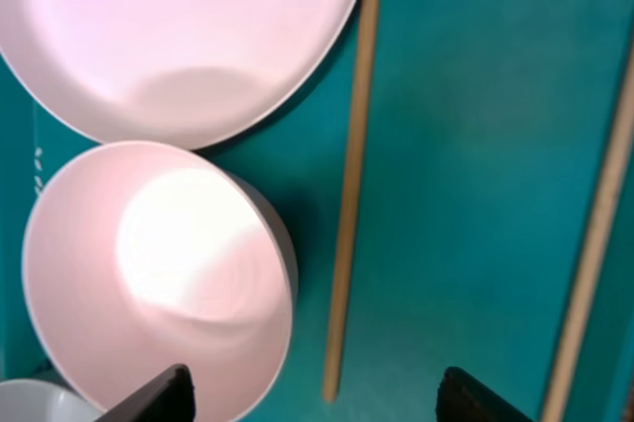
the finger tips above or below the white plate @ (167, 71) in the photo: below
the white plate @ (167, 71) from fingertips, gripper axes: 0.070m to the left, 0.058m up and 0.140m forward
